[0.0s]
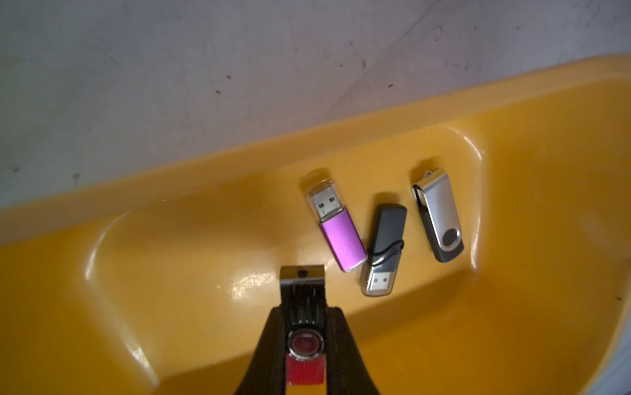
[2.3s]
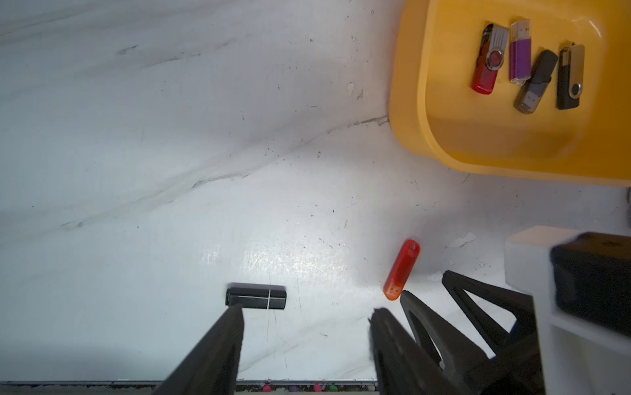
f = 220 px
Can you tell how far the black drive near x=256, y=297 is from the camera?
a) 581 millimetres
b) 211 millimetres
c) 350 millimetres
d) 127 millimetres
b

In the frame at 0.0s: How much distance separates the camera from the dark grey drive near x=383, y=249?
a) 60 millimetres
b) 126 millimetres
b

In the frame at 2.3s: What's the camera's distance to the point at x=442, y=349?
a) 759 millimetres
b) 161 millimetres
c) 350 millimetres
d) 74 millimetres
b

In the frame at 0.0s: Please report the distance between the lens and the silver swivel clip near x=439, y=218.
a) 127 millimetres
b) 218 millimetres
a

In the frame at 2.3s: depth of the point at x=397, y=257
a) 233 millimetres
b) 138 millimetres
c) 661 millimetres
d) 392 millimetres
a

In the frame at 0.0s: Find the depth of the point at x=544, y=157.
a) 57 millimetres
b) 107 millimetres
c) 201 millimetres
b

